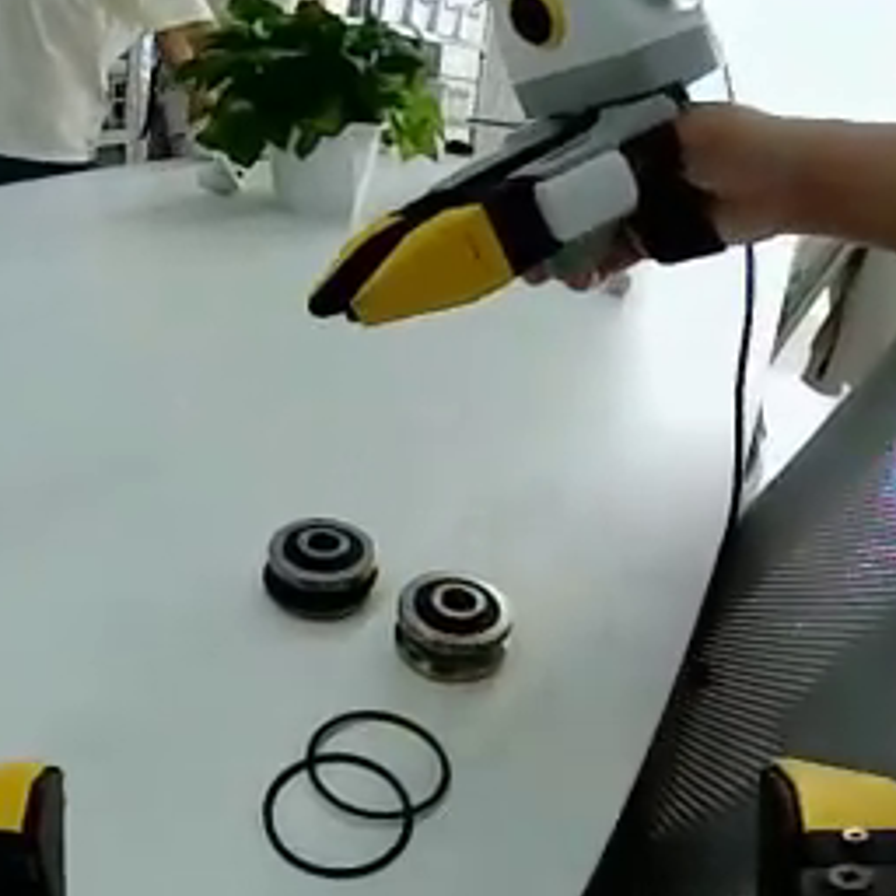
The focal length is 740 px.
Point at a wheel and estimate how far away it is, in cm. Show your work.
Position in the image: (323, 565)
Edges: (264, 568), (376, 568)
Apparent size = 376 - 264 = 112 px
True size ≈ 4.2 cm
Distance from the camera = focal length × true size / apparent size = 740 × 4.2 / 112 = 27.8 cm
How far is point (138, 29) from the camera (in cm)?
119.4
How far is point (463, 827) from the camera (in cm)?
19.8
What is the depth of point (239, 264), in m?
0.702
